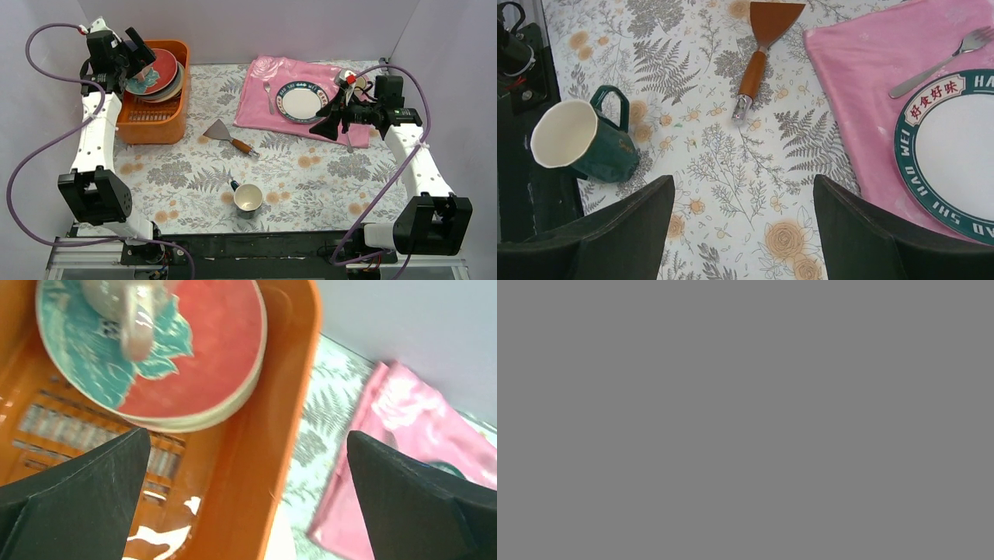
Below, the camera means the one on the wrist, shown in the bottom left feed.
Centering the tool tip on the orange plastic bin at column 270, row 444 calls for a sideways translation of 2 centimeters right.
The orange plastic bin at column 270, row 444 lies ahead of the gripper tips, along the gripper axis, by 10 centimeters.
